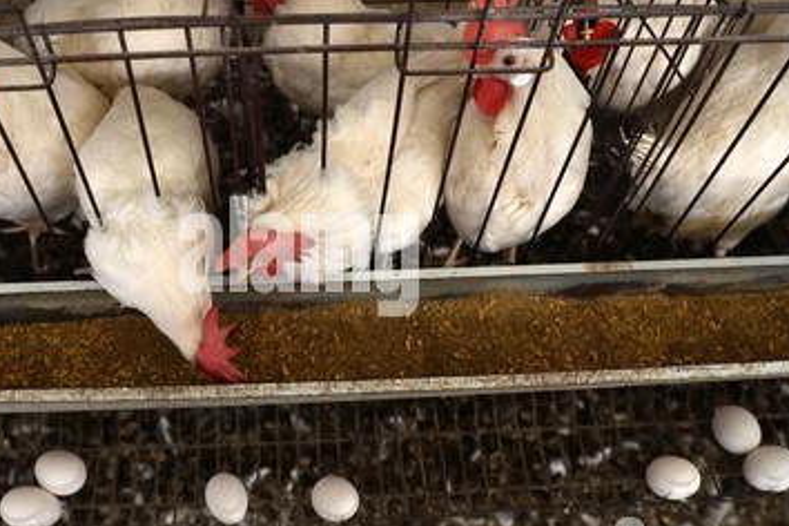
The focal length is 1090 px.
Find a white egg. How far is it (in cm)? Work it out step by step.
Pixel: (30, 509)
Endpoints: (1, 507), (61, 511)
Apparent span = √((61 − 1)² + (511 − 507)²) = 60 px
True span ≈ 5.6 cm
Depth = focal length × true span / apparent span = 1090 × 5.6 / 60 = 101.7 cm
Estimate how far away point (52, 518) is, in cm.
102.6
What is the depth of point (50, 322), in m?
1.028
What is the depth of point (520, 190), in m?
0.982
